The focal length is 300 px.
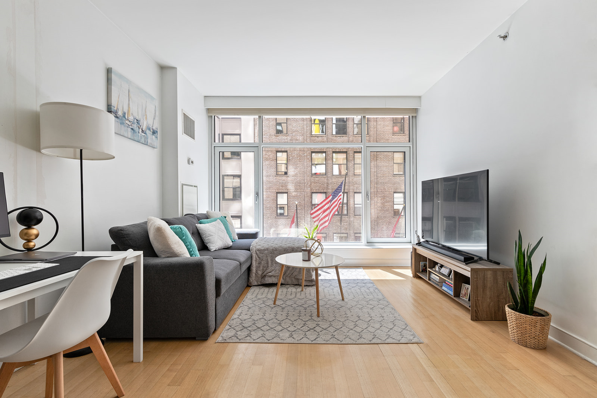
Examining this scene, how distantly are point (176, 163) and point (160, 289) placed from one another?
6.70ft

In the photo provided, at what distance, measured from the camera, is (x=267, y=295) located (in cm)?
337

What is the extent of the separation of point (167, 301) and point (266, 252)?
5.23 ft

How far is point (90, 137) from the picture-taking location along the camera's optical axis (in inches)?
78.7

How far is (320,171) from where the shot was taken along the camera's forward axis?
5.27 metres

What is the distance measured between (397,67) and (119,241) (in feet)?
11.9

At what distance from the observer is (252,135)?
5.28m

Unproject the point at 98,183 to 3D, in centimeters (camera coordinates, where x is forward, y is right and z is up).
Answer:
(263, -173, 13)

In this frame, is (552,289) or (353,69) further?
(353,69)

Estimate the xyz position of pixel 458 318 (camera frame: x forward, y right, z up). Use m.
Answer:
(2.71, 1.43, -1.07)

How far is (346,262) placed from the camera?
4910 millimetres

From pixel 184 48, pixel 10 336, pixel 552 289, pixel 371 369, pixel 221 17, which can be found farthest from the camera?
pixel 184 48

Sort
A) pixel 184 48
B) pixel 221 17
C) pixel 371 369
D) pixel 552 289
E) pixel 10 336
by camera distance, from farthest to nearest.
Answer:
1. pixel 184 48
2. pixel 221 17
3. pixel 552 289
4. pixel 371 369
5. pixel 10 336

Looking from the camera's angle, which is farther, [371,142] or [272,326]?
[371,142]

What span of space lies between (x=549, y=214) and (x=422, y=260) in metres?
1.96

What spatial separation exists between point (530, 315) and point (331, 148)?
12.2 ft

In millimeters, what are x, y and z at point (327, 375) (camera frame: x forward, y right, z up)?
(1829, 174, -1061)

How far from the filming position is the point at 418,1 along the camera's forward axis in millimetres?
2559

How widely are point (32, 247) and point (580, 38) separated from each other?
12.5 ft

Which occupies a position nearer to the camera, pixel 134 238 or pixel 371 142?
pixel 134 238

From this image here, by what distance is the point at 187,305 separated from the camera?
2252 mm

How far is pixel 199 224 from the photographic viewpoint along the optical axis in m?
3.73

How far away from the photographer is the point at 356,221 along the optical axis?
5.27m
